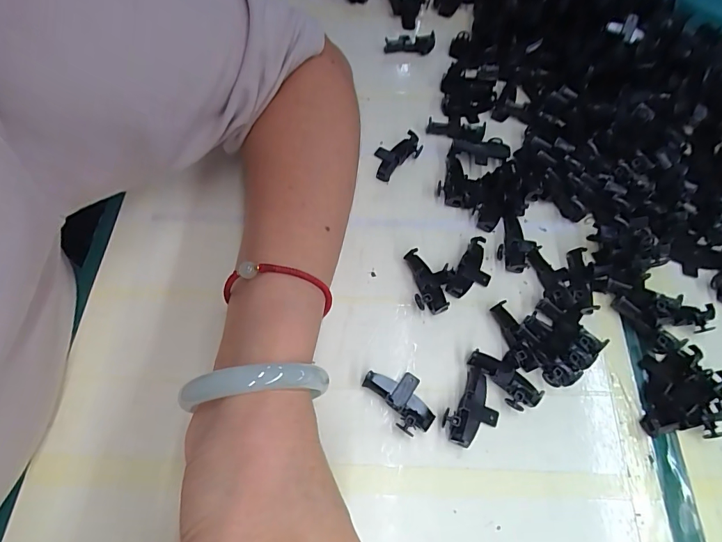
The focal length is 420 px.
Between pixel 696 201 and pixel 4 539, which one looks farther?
pixel 696 201

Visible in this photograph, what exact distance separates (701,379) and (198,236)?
309mm

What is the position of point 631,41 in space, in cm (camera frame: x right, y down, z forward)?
(20.2, -17.1, 31.7)

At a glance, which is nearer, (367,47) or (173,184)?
(173,184)

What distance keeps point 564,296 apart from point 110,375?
10.33 inches

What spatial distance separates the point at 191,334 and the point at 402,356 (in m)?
0.123

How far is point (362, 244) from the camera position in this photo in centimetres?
27.3

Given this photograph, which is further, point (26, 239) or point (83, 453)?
point (83, 453)

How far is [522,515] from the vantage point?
212 mm

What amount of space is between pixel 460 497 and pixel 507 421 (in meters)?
0.047

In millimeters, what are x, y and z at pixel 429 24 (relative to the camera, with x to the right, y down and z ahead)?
(60, -217, 374)

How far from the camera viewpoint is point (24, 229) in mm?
169

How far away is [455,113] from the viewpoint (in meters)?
0.329

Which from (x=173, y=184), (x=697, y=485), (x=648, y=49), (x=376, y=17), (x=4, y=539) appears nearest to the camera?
(x=4, y=539)

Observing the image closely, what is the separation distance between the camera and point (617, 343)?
0.252m

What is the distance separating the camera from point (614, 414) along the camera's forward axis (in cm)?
23.5

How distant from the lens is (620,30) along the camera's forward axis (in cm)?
31.3

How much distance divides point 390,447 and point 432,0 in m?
0.376

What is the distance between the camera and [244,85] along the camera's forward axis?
0.216 m

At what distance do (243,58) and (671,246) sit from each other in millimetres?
285

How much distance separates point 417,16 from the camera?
374mm

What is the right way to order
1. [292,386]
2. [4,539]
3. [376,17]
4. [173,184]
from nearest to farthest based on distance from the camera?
[292,386], [4,539], [173,184], [376,17]

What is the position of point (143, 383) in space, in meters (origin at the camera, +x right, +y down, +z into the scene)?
(-0.119, 0.062, 0.233)
